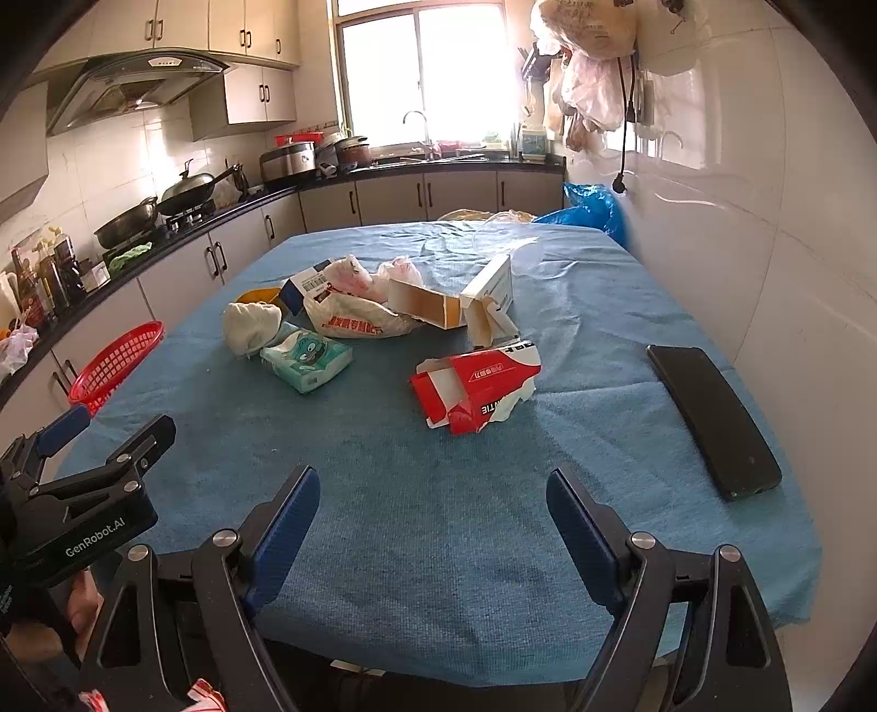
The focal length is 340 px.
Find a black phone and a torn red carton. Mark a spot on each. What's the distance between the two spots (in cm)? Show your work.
Black phone: at (686, 372), depth ≈ 24.8 cm
Torn red carton: at (467, 391), depth ≈ 21.6 cm
Gap in the image plane ≈ 21.5 cm
Depth gap = 24.8 − 21.6 = 3.2 cm
Total distance = √(gap in the image plane² + depth gap²) = √(21.5² + 3.2²) = 21.7 cm
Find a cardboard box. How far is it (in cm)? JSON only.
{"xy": [479, 307], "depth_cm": 27.1}
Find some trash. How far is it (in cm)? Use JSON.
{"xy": [308, 359], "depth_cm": 26.8}
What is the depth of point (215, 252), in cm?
108.7
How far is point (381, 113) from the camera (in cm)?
174.6
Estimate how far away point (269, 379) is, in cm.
28.4
